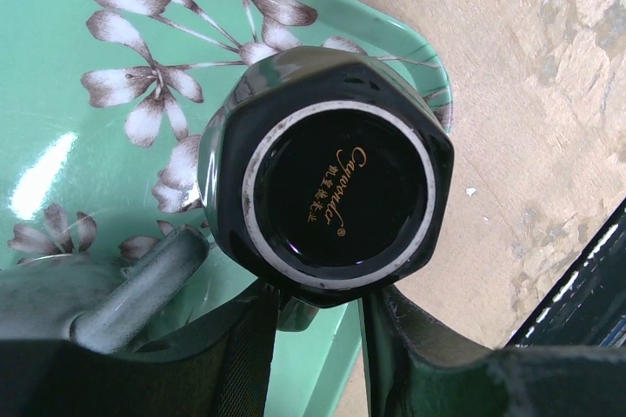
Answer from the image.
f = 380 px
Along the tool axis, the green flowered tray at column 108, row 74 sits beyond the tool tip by 3 inches.
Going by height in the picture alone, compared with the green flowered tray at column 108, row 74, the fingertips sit lower.
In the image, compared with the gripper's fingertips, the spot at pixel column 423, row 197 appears higher.
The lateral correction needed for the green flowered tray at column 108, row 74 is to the left.
